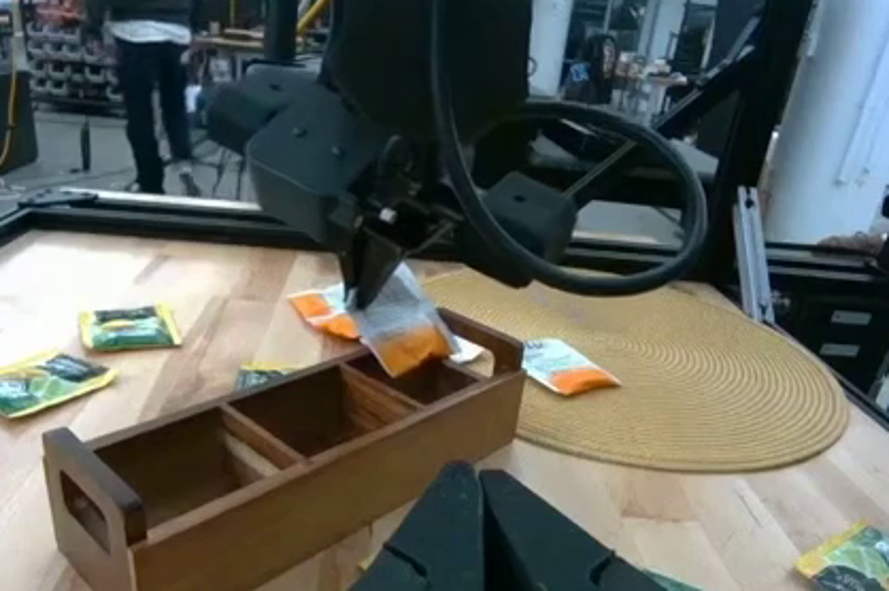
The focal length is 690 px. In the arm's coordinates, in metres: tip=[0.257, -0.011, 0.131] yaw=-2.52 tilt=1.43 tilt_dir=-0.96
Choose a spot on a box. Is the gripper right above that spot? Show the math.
Box: pixel (277, 466)
Going straight down, the gripper lands: below the picture
Gap right in the picture ≈ -0.065 m
Gap up in the picture ≈ 0.170 m
Picture right, in the arm's axes = (cos(yaw), sin(yaw)) = (cos(-2.52), sin(-2.52)) = (-0.813, -0.582)
Picture up, in the arm's axes = (-sin(yaw), cos(yaw)) = (0.582, -0.813)
Move = gap right * picture right + gap up * picture up = -0.065 * (-0.813, -0.582) + 0.170 * (0.582, -0.813) = (0.152, -0.100) m
Goal = tip + move = (0.257, -0.011) + (0.152, -0.100) = (0.409, -0.111) m
Distance to move = sqrt(0.152^2 + (-0.100)^2) = 0.182 m
Lined up (within 0.02 m)? 0.182 >= 0.02, so no
